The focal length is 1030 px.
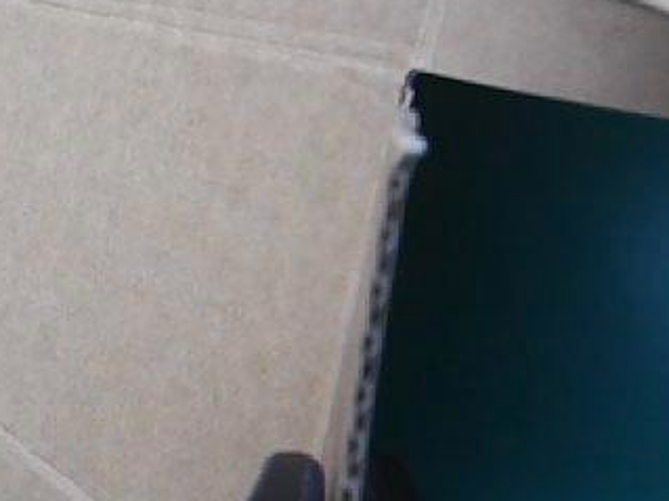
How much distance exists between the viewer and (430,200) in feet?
0.840

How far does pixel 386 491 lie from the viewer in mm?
109

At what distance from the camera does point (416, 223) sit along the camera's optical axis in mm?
257

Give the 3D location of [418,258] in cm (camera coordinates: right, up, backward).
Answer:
(2.1, -0.2, -25.5)

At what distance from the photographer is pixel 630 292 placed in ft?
0.759

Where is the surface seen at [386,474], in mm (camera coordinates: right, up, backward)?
(6, -25, -115)

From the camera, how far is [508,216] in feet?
0.808

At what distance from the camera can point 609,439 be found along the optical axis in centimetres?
22.9

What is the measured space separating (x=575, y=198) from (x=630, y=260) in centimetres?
1.9

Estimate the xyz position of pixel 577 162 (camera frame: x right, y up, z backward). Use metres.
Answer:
(0.056, 0.020, -0.240)

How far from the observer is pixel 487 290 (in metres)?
0.247

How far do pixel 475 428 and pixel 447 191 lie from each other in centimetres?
5.8

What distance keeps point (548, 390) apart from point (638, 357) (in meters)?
0.021

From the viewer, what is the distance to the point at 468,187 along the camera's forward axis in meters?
0.252

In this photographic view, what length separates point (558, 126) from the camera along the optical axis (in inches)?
9.59
